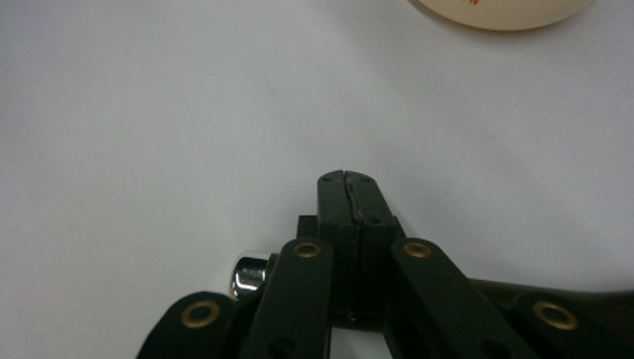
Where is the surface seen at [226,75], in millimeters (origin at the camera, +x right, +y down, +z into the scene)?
(-40, -46, 144)

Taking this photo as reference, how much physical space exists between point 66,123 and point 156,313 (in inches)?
3.61

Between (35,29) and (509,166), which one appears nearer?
(509,166)

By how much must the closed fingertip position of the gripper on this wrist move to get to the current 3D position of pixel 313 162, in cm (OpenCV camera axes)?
(-1.0, -1.3, 1.4)

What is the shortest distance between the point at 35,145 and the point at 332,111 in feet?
0.407

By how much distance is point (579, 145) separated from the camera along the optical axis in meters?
0.124

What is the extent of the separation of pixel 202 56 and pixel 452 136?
11.5 centimetres

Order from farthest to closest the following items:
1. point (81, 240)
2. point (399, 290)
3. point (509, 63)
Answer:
point (509, 63) > point (81, 240) > point (399, 290)

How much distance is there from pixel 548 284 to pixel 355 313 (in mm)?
72

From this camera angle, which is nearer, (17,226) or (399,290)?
(399,290)

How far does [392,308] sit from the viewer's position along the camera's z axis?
0.072 m

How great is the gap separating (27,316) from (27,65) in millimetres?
114

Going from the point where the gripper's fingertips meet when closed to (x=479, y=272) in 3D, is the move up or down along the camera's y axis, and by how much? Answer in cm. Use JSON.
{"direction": "down", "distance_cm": 2.5}

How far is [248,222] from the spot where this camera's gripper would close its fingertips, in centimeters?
3.5

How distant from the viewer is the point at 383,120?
13.2 centimetres

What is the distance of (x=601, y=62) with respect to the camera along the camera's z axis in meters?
0.139

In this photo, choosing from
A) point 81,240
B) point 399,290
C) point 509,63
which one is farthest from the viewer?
point 509,63

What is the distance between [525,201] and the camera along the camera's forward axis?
0.383 ft

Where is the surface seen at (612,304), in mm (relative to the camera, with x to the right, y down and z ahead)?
(75, 32, 82)

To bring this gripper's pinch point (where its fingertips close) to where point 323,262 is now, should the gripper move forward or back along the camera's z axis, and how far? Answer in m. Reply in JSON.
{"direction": "back", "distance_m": 0.046}

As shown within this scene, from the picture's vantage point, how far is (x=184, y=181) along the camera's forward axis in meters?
0.125

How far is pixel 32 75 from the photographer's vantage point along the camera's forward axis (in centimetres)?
14.8

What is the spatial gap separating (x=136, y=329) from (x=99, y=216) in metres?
0.045

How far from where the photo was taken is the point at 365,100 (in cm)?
13.6

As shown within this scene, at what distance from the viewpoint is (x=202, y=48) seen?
0.151 metres

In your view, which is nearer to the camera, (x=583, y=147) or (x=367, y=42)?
(x=583, y=147)

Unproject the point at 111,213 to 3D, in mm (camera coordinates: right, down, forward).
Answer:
(-77, 13, 121)
